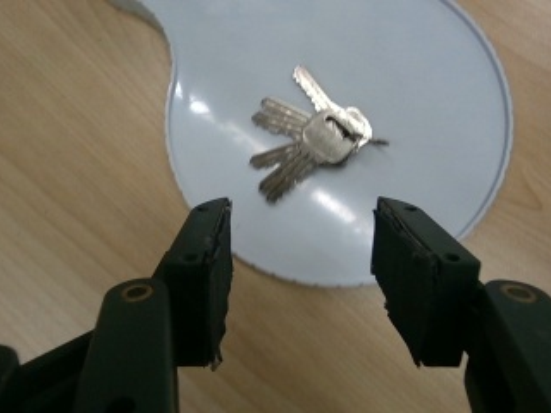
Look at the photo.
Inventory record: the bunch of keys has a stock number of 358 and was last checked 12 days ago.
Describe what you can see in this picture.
A bunch of metal keys lies on a smooth, pale grey-white board on a wooden surface, with the two black fingers of my gripper in front of it.
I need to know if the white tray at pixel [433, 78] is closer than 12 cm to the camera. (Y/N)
N
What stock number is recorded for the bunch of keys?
Stock number 358
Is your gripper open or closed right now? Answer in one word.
Open
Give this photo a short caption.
Keys beneath an open gripper
